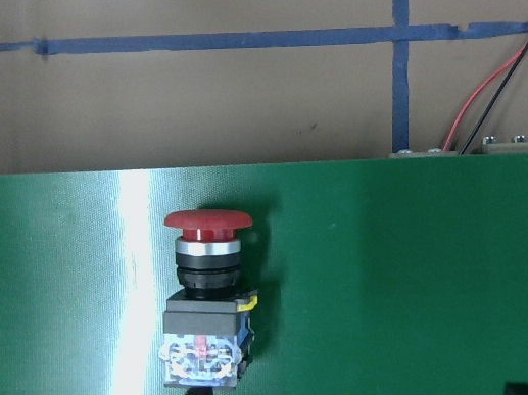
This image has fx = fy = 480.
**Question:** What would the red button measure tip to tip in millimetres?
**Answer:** 39 millimeters

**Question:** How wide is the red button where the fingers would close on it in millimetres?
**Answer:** 15 millimeters

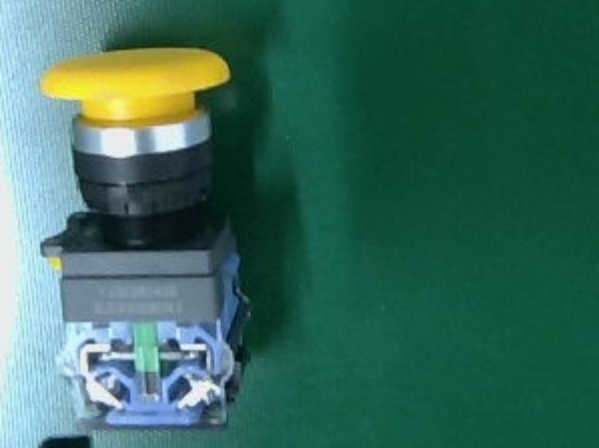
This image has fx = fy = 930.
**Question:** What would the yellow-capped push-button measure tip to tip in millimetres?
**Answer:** 35 millimeters

